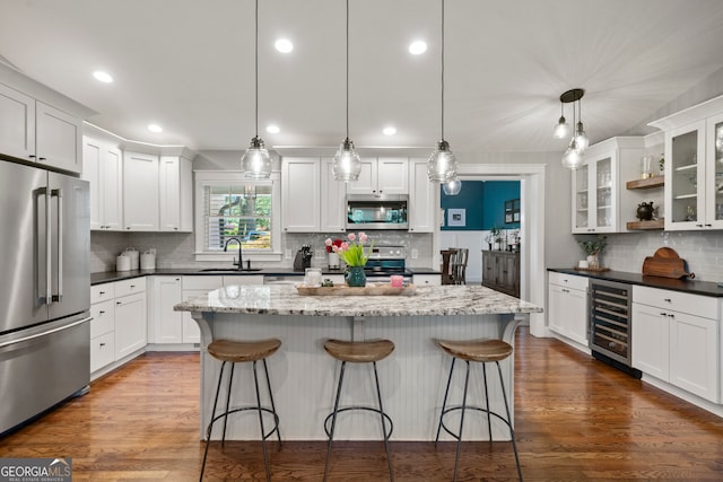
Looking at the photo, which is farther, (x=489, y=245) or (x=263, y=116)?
(x=489, y=245)

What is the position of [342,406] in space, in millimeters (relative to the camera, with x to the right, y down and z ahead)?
(-123, 1097, 2414)

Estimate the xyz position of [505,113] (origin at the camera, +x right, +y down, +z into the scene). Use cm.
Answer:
(158, -140, 400)

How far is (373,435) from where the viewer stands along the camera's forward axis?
2428 mm

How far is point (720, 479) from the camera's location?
205cm

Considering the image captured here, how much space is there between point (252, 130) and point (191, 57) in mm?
1244

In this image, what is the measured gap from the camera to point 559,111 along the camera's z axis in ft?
13.1

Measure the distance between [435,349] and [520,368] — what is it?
1.89m

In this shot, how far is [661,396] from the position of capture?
313 cm

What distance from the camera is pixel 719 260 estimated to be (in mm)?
3408

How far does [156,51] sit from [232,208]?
230cm

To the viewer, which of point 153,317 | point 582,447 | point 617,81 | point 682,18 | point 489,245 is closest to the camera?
point 582,447

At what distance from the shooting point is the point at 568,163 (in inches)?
116

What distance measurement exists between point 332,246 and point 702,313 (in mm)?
2891

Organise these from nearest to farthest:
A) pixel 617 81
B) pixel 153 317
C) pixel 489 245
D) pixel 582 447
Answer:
1. pixel 582 447
2. pixel 617 81
3. pixel 153 317
4. pixel 489 245

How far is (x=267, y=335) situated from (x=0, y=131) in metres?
2.24

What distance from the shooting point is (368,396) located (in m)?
2.41

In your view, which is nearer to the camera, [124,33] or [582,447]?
[582,447]

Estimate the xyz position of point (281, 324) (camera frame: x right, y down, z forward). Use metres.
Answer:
(-0.53, 0.55, 2.42)

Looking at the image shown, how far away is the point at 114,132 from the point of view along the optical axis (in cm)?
433

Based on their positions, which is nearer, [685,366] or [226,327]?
[226,327]

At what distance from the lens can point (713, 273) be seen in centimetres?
346

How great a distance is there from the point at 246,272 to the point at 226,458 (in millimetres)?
2379
